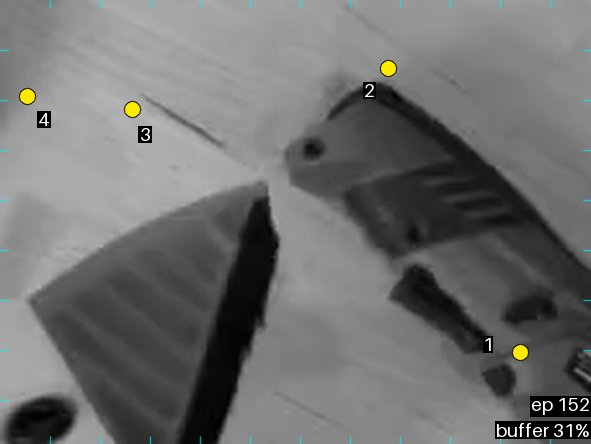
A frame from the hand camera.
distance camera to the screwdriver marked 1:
294 mm.
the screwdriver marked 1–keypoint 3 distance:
151 mm.
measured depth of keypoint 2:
345 mm.
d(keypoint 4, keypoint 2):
122 mm.
